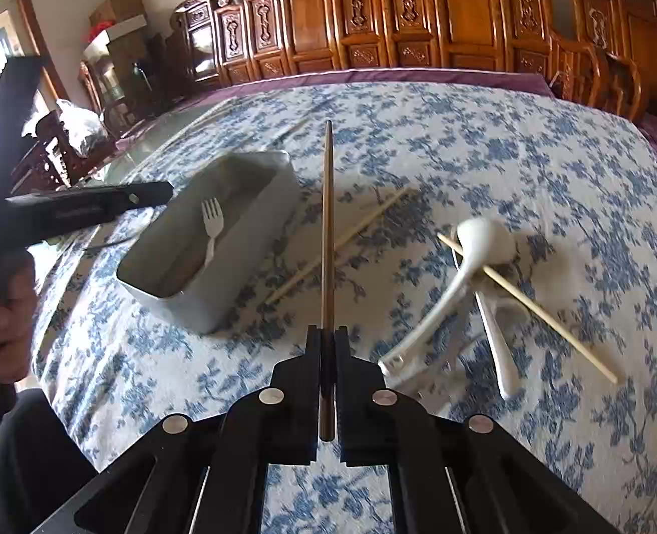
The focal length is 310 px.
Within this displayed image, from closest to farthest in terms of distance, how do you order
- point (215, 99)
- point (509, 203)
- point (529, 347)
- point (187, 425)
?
point (187, 425), point (529, 347), point (509, 203), point (215, 99)

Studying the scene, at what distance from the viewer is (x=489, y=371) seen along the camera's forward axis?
7.06 inches

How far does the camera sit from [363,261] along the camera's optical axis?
26.7cm

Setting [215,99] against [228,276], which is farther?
[215,99]

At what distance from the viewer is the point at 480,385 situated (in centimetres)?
17.6

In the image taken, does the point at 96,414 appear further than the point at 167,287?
No

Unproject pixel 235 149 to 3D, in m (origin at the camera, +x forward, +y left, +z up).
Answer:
(0.491, 0.161, 0.203)

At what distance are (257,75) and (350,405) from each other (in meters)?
1.658

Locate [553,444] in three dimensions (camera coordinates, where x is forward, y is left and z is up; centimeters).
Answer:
(13.3, -14.3, -11.4)

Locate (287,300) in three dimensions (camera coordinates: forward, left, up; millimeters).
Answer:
(257, 34, -28)

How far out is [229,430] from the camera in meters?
0.067

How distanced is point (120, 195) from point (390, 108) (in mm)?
469

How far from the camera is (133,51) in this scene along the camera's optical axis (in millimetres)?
1294

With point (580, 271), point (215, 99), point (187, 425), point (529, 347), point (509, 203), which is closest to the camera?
point (187, 425)

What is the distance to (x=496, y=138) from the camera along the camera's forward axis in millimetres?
362

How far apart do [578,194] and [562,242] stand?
0.096m

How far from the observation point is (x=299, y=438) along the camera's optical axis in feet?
0.237

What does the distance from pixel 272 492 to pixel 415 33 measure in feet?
4.500

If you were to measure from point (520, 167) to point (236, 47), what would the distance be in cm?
158.8

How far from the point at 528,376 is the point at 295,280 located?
0.202 m

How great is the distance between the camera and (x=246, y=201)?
0.365 meters

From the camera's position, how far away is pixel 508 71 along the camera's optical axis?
85.8 centimetres

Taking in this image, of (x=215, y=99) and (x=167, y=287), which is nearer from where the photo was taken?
(x=167, y=287)
